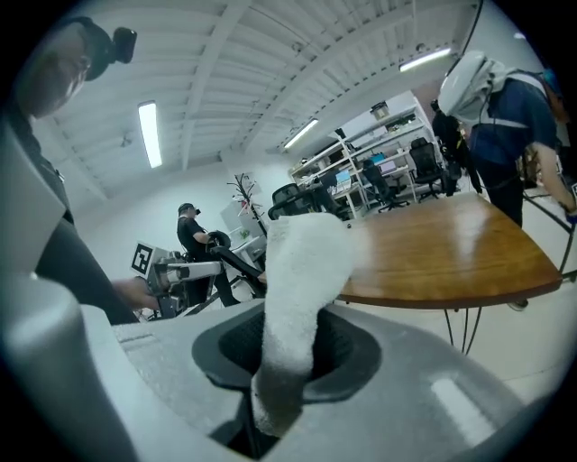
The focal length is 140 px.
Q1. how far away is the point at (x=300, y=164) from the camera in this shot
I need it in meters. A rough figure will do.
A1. I'd say 4.02 m.

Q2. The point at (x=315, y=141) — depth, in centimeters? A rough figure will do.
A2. It's about 397 cm away.

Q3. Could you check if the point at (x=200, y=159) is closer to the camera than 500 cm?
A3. Yes.

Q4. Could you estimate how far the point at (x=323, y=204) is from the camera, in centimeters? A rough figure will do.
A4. 274 cm.

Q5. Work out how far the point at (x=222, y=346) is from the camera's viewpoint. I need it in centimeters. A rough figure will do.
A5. The depth is 6 cm.

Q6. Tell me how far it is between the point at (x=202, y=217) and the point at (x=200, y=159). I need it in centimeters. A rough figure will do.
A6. Straight line: 147 cm.

